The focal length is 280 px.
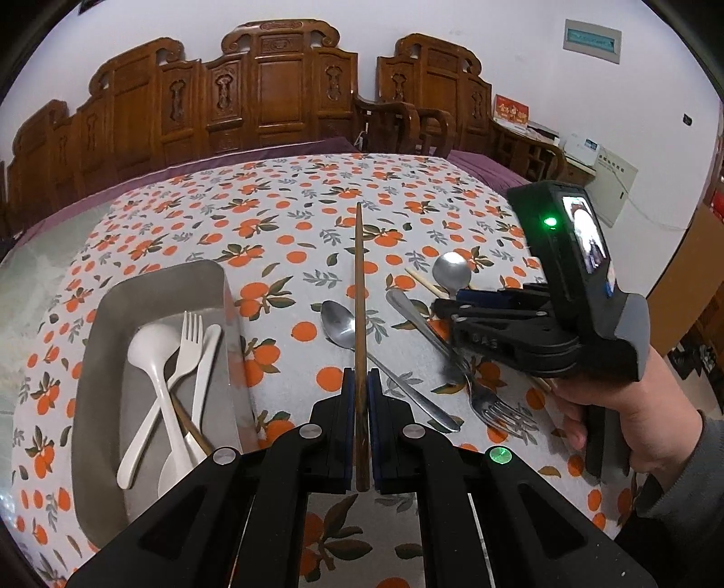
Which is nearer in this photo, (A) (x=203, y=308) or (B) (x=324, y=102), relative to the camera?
(A) (x=203, y=308)

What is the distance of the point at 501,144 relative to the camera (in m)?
1.201

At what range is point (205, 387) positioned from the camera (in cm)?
17.2

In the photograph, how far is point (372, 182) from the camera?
0.469m

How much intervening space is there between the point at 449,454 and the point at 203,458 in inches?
6.08

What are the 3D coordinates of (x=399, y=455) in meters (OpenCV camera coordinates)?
(0.011, 0.042, 0.071)

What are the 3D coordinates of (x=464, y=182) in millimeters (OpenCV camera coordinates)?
(229, -280, 547)

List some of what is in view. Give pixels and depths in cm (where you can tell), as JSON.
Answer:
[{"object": "table", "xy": [281, 190], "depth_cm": 41.8}, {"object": "small steel teaspoon", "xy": [338, 322], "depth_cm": 22.2}, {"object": "grey rectangular metal tray", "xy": [104, 317]}, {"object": "steel fork", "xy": [487, 403], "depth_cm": 19.3}]

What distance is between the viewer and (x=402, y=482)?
0.064 metres

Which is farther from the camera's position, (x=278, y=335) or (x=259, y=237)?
(x=259, y=237)

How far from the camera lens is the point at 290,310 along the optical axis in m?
0.242

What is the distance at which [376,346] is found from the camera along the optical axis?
0.737 feet

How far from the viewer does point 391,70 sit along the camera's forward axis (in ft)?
3.183

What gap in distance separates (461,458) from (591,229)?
145 mm

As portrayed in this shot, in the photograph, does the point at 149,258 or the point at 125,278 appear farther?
the point at 149,258

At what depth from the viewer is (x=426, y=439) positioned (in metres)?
0.072

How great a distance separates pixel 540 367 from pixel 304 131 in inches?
49.56

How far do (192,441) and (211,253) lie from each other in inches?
8.71
